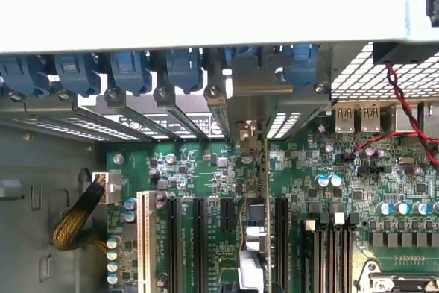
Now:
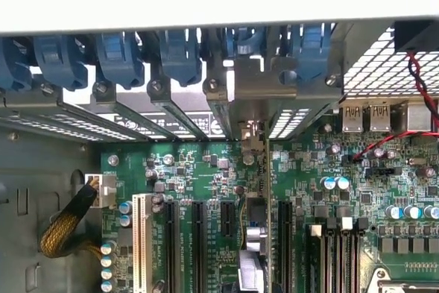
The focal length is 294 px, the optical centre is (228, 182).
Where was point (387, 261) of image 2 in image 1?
[377, 254]
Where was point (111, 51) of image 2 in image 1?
[123, 62]
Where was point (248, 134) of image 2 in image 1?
[246, 135]
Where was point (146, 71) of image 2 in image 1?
[153, 79]
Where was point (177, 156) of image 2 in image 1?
[178, 155]
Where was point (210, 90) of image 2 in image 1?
[211, 96]
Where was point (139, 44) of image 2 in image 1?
[147, 54]
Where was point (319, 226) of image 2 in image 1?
[313, 221]
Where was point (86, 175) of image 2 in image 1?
[93, 173]
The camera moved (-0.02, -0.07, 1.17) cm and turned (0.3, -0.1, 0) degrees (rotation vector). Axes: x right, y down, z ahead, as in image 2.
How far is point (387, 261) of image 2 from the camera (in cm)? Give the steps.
In image 1: (377, 254)
Lens distortion: small
Without the rotation = (377, 254) rotated by (-0.3, 0.1, 0) degrees = (378, 256)
Disparity in x = 378 - 387 = -9 px, too small to triangulate
Estimated depth ≈ 20.7 cm
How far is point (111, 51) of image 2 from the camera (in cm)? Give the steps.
In image 1: (123, 62)
Lens distortion: small
Without the rotation = (123, 62) rotated by (-0.3, 0.1, 0) degrees = (124, 64)
Disparity in x = 124 - 111 = 13 px
Pixels from centre = 124 - 228 = -104 px
Depth = (focal length · move right - pixels from centre · move ahead) / disparity = (294 · (-0.02) - (-104) · 1.17) / 13 = (-5.88 - (-121.68)) / 13 = 115.8 / 13 = 8.9 cm
